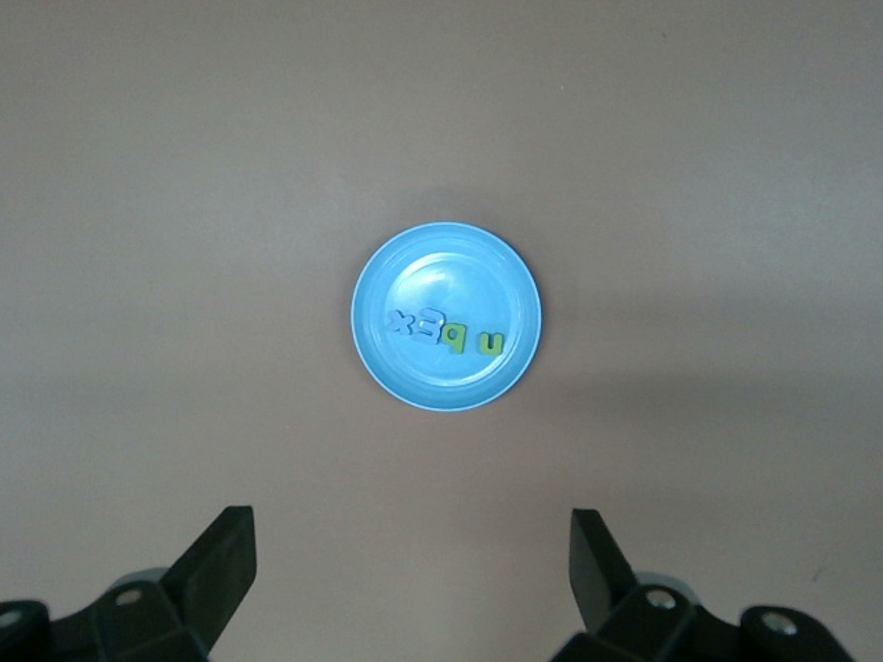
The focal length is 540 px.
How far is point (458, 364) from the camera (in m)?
0.59
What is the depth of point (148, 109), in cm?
57.9
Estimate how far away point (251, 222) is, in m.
0.59
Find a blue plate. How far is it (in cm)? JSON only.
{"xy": [446, 299], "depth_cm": 57.9}
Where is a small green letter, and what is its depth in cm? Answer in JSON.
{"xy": [451, 331], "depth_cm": 57.9}
